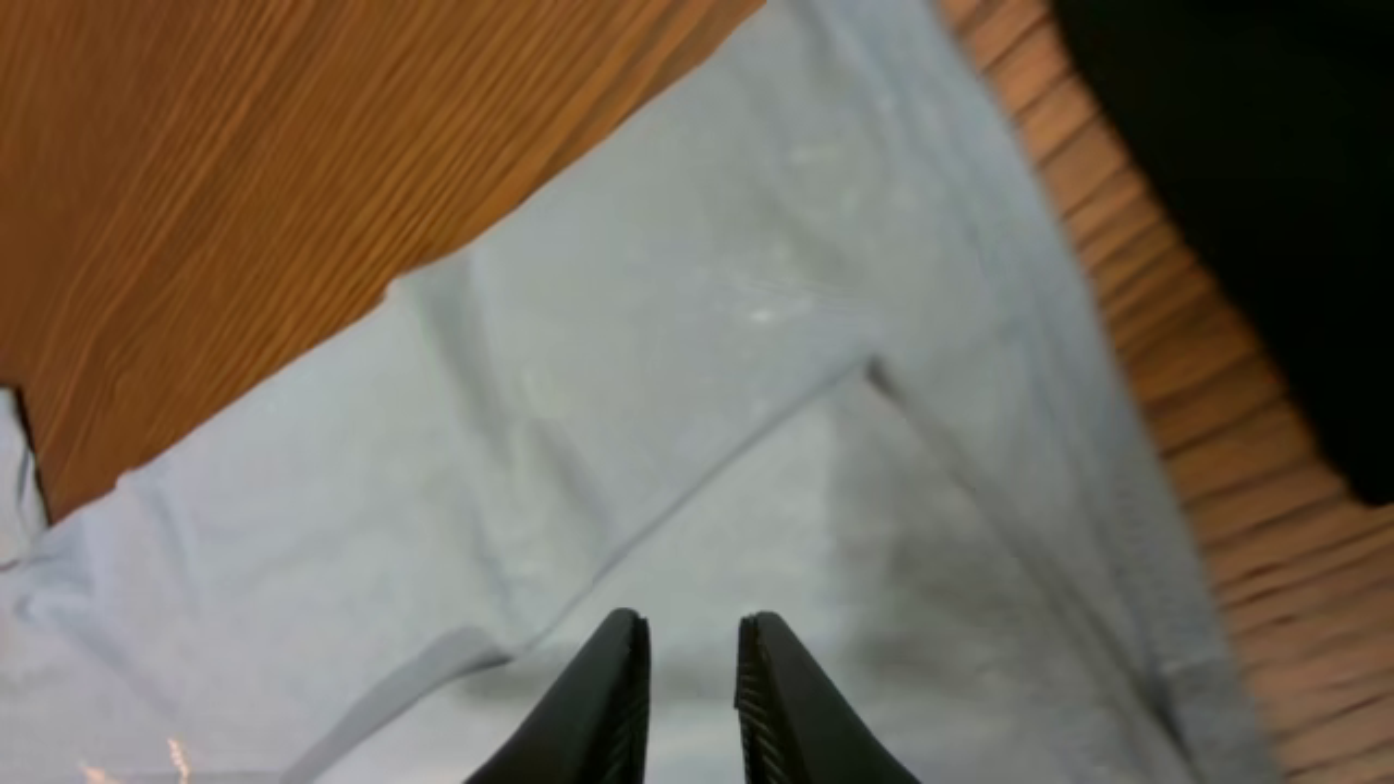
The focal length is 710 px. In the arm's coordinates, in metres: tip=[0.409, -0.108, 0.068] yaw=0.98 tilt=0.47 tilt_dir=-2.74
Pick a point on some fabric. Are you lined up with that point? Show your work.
Fabric: pixel (743, 395)
Spot straight below the gripper: (819, 490)
Offset right in the picture ≈ -0.019 m
Offset up in the picture ≈ 0.021 m
Picture right, in the arm's axes = (cos(yaw), sin(yaw)) = (cos(0.98), sin(0.98)) = (0.557, 0.830)
Picture up, in the arm's axes = (-sin(yaw), cos(yaw)) = (-0.830, 0.557)
Move = offset right × picture right + offset up × picture up = -0.019 × (0.557, 0.830) + 0.021 × (-0.830, 0.557) = (-0.028, -0.004) m
New position = tip + move = (0.409, -0.108) + (-0.028, -0.004) = (0.381, -0.112) m
Length of the move = √((-0.028)² + (-0.004)²) = 0.028 m
Lined up (within 0.02 m)? 0.028 ≥ 0.02, so no
